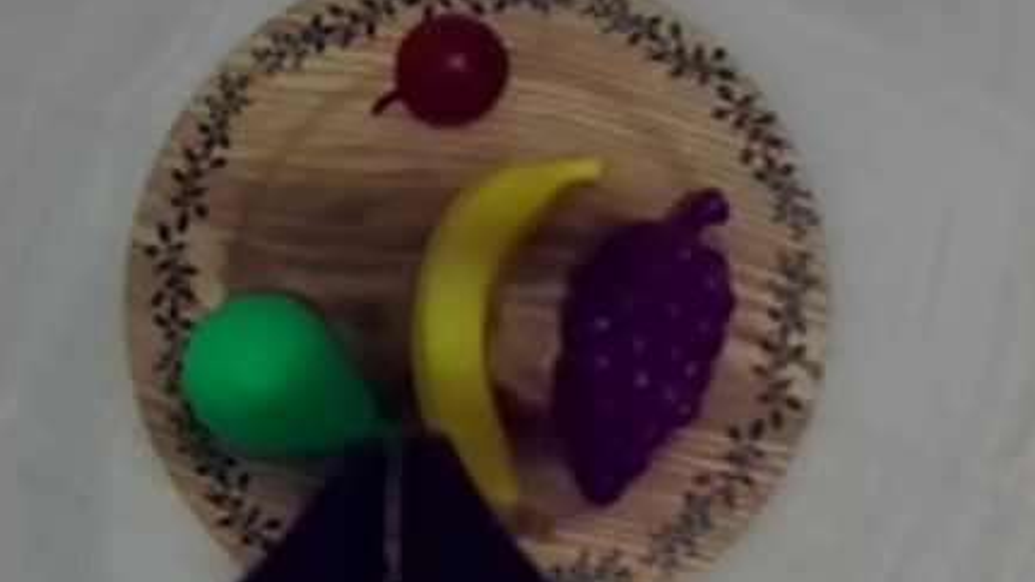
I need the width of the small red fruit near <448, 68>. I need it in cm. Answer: approximately 5 cm
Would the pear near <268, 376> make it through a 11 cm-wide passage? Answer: yes
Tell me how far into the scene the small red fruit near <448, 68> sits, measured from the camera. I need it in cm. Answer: approximately 37 cm
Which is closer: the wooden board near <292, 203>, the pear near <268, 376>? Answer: the pear
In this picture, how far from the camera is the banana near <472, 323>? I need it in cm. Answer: approximately 36 cm
